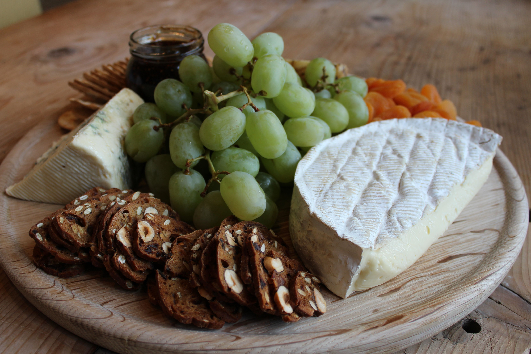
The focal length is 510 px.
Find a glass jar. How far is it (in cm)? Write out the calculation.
Pixel: (159, 55)
Opposite edges: (126, 84), (193, 27)
Apparent span = √((193 - 126)² + (84 - 27)²) = 88 px
Actual span ≈ 6.2 cm
Distance = focal length · actual span / apparent span = 510 · 6.2 / 88 = 35.9 cm
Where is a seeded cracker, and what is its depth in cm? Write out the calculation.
Pixel: (157, 236)
Opposite edges: (134, 250), (182, 221)
Apparent span = √((182 - 134)² + (250 - 221)²) = 56 px
Actual span ≈ 2.9 cm
Distance = focal length · actual span / apparent span = 510 · 2.9 / 56 = 26.4 cm
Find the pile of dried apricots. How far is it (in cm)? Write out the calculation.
Pixel: (407, 102)
Opposite edges: (366, 95), (480, 123)
Apparent span = √((480 - 366)² + (123 - 95)²) = 117 px
Actual span ≈ 8.8 cm
Distance = focal length · actual span / apparent span = 510 · 8.8 / 117 = 38.4 cm
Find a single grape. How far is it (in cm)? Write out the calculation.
Pixel: (186, 193)
Opposite edges: (184, 221), (190, 169)
Apparent span = √((190 - 184)² + (221 - 169)²) = 52 px
Actual span ≈ 3.0 cm
Distance = focal length · actual span / apparent span = 510 · 3.0 / 52 = 29.4 cm
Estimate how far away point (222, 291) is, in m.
0.235
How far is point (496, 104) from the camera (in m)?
0.464
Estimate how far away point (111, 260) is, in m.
0.253
